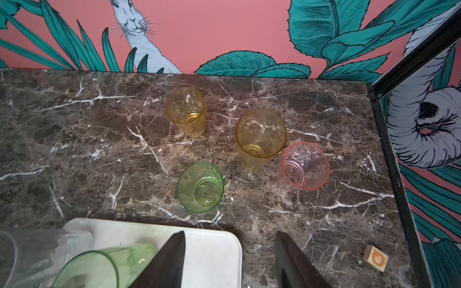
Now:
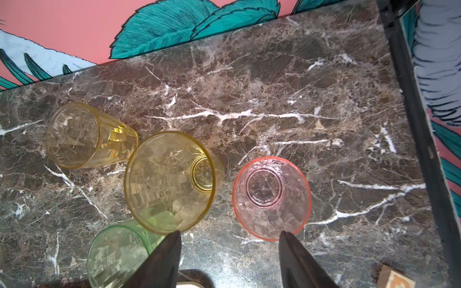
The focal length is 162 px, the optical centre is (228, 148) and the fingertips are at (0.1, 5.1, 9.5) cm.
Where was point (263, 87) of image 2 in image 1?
[295, 113]
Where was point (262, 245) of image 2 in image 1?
[283, 216]
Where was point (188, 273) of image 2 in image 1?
[224, 226]
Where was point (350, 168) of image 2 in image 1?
[347, 175]
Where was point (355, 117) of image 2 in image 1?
[352, 145]
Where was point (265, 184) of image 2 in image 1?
[290, 173]
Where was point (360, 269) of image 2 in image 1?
[351, 245]
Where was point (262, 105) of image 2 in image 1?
[293, 124]
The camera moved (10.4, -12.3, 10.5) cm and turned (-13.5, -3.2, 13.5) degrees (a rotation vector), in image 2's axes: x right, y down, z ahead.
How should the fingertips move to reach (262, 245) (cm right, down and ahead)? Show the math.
In image 1: (283, 216)
Lens distortion: small
Without the rotation = (283, 216) rotated by (13.5, 3.2, -13.5) degrees = (299, 161)
Disparity in y = 161 − 245 = -84 px
Pixels from centre = 161 − 148 = 13 px
Depth = (focal length × move down − pixels from centre × move ahead) / disparity = (162 × (-12.3) − 13 × 10.5) / (-84) = (-1992.6 − 136.5) / (-84) = -2129.1 / (-84) = 25.3 cm
Right of the camera ≈ 5.3 cm
Down from the camera ≈ 14.2 cm
Offset = (right, down, depth) − fingertips = (5.3, 14.2, 25.3) − (0.1, 5.1, 9.5) = (5.2, 9.1, 15.8) cm
Between the fingers? no
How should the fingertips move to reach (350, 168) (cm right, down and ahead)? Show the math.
In image 1: (347, 175)
Lens distortion: small
Without the rotation = (347, 175) rotated by (13.5, 3.2, -13.5) degrees = (361, 106)
Disparity in y = 106 − 168 = -62 px
Pixels from centre = 106 − 148 = -42 px
Depth = (focal length × move down − pixels from centre × move ahead) / disparity = (162 × (-12.3) − (-42) × 10.5) / (-62) = (-1992.6 − (-441)) / (-62) = -1551.6 / (-62) = 25.0 cm
Right of the camera ≈ 19.0 cm
Down from the camera ≈ 2.9 cm
Offset = (right, down, depth) − fingertips = (19.0, 2.9, 25.0) − (0.1, 5.1, 9.5) = (18.9, -2.2, 15.5) cm
Between the fingers? no
